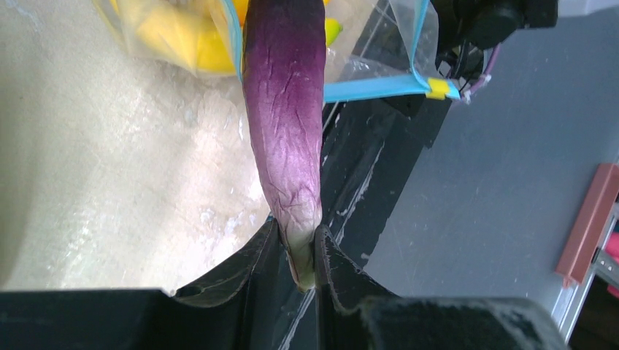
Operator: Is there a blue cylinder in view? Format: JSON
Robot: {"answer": false}
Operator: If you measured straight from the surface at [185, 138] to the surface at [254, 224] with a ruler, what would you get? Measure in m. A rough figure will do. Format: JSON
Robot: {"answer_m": 0.10}
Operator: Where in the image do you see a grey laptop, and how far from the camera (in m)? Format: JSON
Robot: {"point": null, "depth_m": null}
